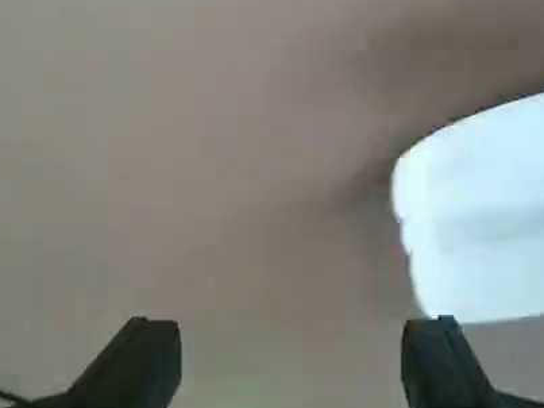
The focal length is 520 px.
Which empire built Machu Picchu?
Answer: The Inca Empire
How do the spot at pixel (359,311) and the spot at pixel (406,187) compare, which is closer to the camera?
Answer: the spot at pixel (406,187)
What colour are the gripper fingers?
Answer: Black or very dark grey
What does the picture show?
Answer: A blurry view past two dark gripper fingers shows a plain greyish-brown surface with a bright white object at the right edge.
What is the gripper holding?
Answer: The gripper isn't holding anything; its fingers are open and apart.
